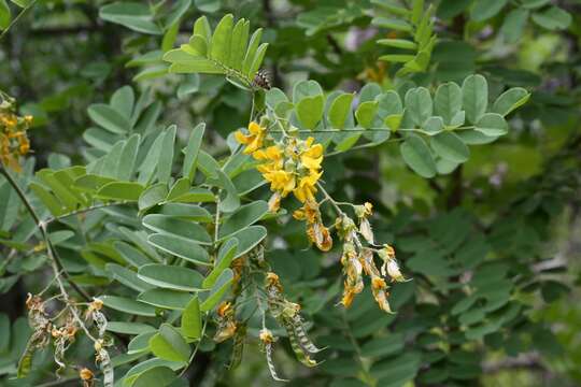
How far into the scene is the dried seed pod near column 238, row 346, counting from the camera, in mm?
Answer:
645 millimeters.
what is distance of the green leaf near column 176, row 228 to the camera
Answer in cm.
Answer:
64.5 centimeters.
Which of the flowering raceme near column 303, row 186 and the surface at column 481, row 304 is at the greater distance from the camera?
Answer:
The surface at column 481, row 304.
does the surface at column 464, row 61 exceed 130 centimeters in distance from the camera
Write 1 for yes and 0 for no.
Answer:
0
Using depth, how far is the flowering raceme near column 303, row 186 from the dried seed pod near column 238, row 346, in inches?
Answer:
3.9 inches.
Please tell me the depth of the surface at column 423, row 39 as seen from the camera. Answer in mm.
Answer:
739 millimeters.
